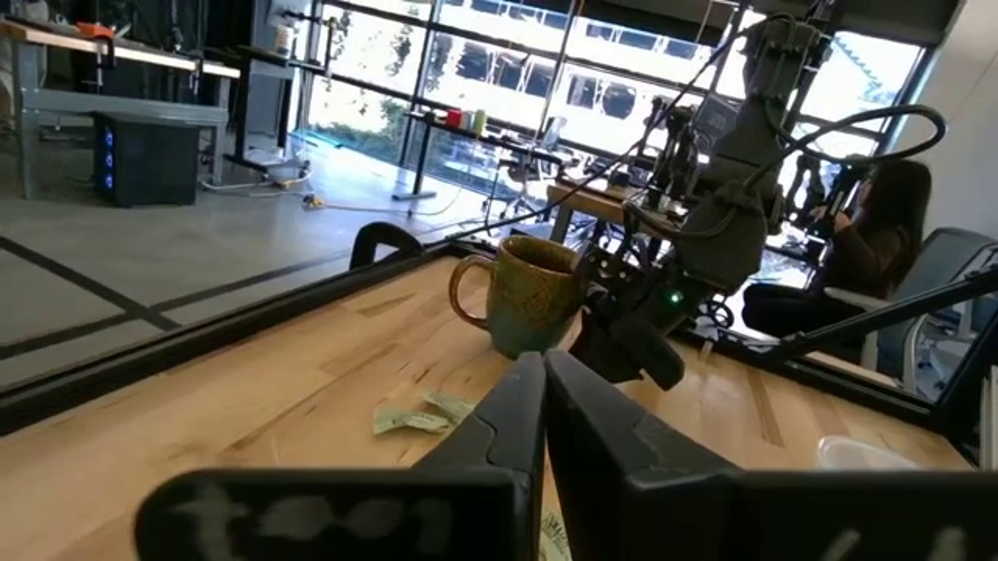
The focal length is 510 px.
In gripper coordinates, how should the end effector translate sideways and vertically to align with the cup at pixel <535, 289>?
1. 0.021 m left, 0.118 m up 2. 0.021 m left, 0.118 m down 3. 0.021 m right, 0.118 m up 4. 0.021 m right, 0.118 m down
4
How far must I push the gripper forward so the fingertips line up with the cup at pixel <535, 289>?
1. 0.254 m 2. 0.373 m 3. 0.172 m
2
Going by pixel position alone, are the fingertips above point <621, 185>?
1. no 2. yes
1
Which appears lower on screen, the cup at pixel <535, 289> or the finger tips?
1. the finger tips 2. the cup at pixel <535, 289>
1
